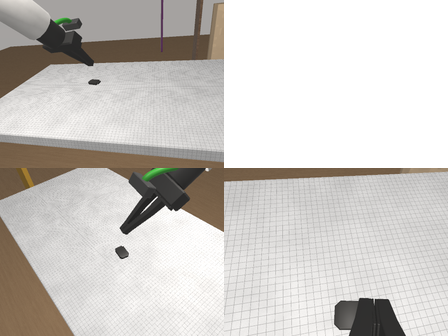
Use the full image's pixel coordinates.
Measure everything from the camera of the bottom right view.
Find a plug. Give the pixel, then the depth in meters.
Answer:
(345, 314), 0.187 meters

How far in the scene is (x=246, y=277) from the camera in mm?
216

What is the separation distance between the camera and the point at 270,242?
239 millimetres

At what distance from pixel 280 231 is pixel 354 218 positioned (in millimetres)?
104

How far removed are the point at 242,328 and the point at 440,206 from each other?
319 mm

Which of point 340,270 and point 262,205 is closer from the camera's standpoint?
point 340,270

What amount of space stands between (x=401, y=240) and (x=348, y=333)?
0.466 feet

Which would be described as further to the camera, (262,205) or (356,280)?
(262,205)

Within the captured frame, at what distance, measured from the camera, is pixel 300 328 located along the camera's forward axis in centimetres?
18.9

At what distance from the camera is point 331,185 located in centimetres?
29.3

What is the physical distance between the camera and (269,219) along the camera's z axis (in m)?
0.257

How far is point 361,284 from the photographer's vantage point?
0.212 meters

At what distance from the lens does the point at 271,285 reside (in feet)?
0.695

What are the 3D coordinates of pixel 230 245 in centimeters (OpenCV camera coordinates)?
(-13.0, -0.8, 23.6)

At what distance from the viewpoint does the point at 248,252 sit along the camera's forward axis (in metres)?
0.232

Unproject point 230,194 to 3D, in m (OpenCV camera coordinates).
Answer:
(-0.153, -0.084, 0.277)

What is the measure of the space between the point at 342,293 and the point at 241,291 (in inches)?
4.43
